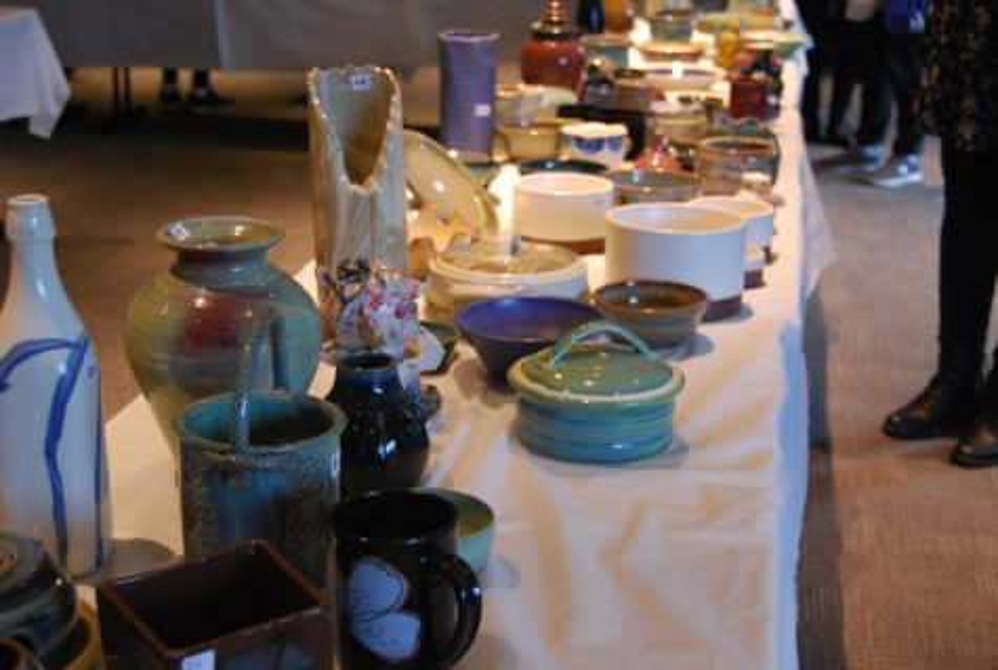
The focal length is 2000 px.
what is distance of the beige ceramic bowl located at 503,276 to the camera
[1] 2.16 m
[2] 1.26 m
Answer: [1]
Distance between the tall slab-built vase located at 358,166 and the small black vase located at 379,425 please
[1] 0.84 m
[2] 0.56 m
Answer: [2]
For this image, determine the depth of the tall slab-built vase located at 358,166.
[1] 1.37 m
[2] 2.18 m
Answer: [2]
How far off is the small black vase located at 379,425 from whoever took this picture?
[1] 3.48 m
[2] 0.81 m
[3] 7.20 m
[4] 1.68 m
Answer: [4]
